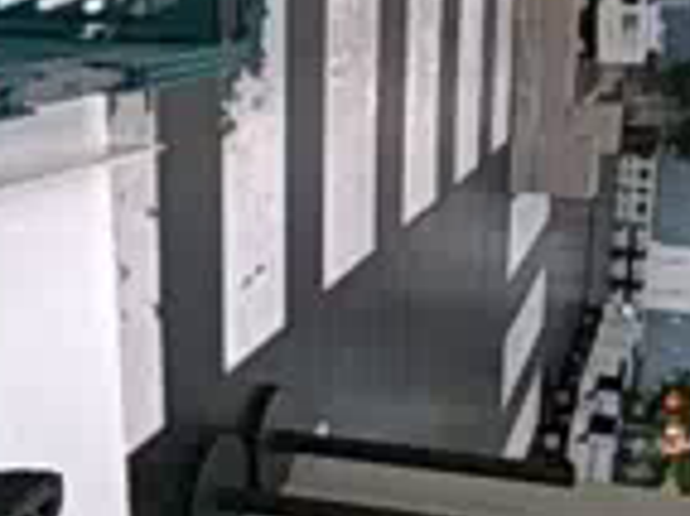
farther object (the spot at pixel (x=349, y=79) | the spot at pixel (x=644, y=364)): the spot at pixel (x=644, y=364)
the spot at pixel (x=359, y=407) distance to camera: 13.0 feet
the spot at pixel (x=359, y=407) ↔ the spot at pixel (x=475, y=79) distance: 7.1 feet
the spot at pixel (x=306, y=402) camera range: 11.2 feet
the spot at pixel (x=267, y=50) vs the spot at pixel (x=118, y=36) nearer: the spot at pixel (x=118, y=36)
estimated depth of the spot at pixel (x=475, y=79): 17.7 feet
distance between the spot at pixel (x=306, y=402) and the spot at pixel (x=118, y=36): 9.7 feet
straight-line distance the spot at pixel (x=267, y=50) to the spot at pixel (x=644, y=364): 32.1 feet
